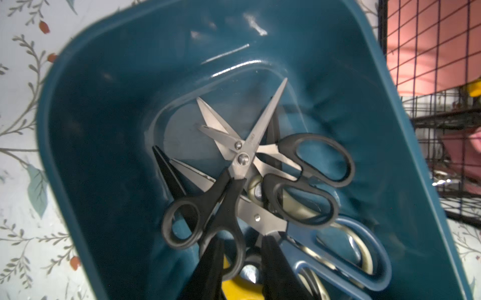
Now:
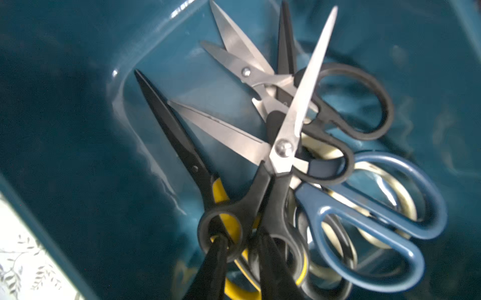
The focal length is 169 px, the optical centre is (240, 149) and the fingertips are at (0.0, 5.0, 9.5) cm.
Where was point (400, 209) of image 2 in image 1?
[361, 265]
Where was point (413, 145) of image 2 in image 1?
[378, 219]
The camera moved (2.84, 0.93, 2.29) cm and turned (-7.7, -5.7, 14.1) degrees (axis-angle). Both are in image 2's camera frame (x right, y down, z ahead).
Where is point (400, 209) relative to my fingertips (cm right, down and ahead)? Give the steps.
Same point in image 1: (361, 265)
Lens distortion: small
Without the rotation = (361, 265) rotated by (7.7, 5.7, -14.1) degrees = (402, 208)
Disparity in x = 402 - 400 = 2 px, too small to triangulate
Depth by eye ≈ 10.8 cm
Right of the camera ≈ 10.3 cm
Down from the camera ≈ 3.6 cm
Offset = (right, down, depth) - fingertips = (10.3, 3.6, 10.8) - (0.0, 5.0, 9.5) = (10.3, -1.4, 1.3) cm
Is that point where the fingertips would close? no
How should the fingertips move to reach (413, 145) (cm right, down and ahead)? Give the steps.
Same point in image 1: (378, 219)
Lens distortion: small, but non-square pixels can throw off triangulation
Depth by eye ≈ 9.3 cm
Right of the camera = (x - centre x) · depth / focal length = (413 - 240) · 9.3 / 169 = 9.5 cm
Down from the camera = (y - centre y) · depth / focal length = (145 - 149) · 9.3 / 169 = -0.2 cm
Offset = (right, down, depth) - fingertips = (9.5, -0.2, 9.3) - (0.0, 5.0, 9.5) = (9.5, -5.2, -0.2) cm
Is that point where the fingertips would close? no
